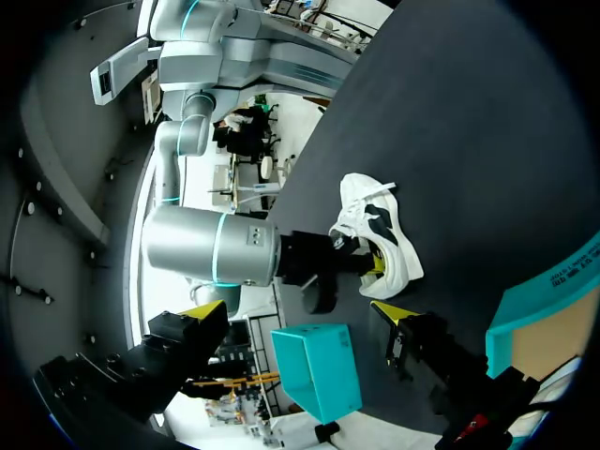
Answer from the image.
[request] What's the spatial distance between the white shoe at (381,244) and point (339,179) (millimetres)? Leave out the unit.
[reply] 285
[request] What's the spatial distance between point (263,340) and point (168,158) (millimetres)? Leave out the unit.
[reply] 3161
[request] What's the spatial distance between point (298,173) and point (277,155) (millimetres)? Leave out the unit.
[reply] 2927
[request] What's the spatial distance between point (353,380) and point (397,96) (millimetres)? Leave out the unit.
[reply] 742
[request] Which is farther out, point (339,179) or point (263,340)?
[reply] point (263,340)
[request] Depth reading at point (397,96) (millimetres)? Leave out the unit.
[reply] 321
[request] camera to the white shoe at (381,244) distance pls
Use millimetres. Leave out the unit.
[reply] 315
